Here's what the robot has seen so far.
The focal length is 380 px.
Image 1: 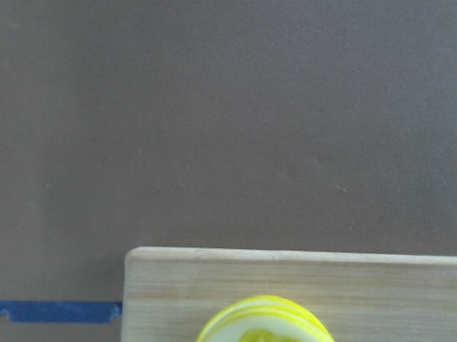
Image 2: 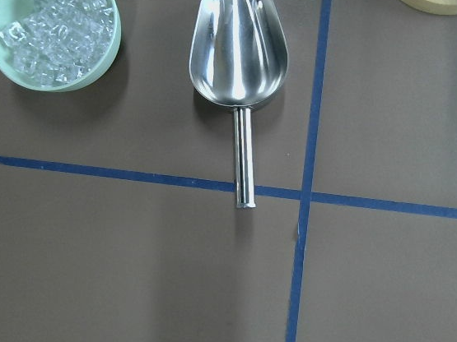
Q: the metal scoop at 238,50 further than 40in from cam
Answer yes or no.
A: No.
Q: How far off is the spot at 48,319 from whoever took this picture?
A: 16.1in.
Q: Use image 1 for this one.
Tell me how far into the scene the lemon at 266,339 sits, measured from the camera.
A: 5.2in.
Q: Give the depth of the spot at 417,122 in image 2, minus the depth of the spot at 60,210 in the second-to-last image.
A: 7.7in.
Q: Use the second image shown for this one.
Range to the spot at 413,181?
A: 15.1in.
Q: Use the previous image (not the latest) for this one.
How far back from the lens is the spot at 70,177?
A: 7.5in.
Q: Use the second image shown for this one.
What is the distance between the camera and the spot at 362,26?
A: 15.7in.
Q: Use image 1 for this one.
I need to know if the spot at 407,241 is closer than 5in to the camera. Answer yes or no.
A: No.
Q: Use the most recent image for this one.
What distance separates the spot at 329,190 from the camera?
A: 15.4in.
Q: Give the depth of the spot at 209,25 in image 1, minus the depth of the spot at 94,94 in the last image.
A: -9.1in.
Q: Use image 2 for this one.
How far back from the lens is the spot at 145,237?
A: 16.0in.
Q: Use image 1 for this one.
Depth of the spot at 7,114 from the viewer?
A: 7.7in.
